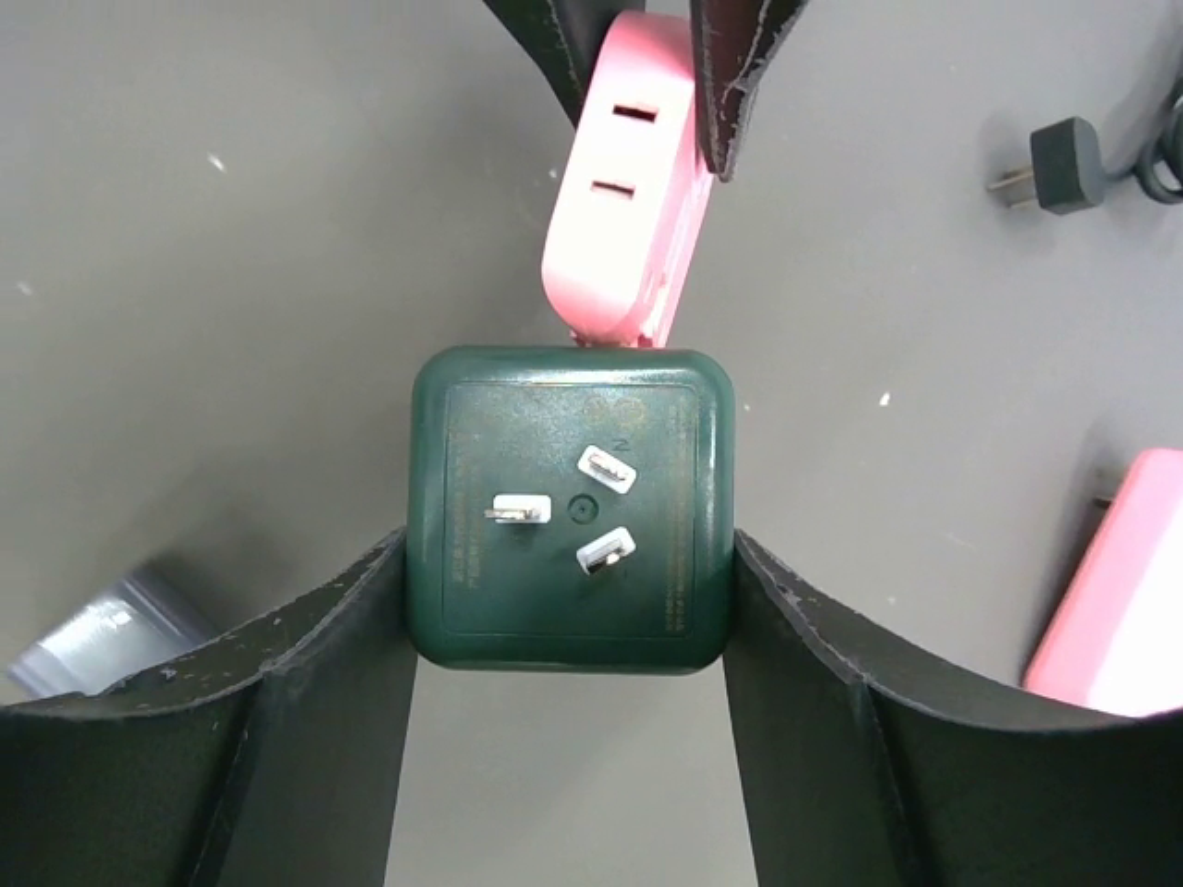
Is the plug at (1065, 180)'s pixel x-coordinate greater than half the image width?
yes
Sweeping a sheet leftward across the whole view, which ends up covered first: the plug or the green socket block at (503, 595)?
the plug
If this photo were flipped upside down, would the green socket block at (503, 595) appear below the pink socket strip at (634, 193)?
no
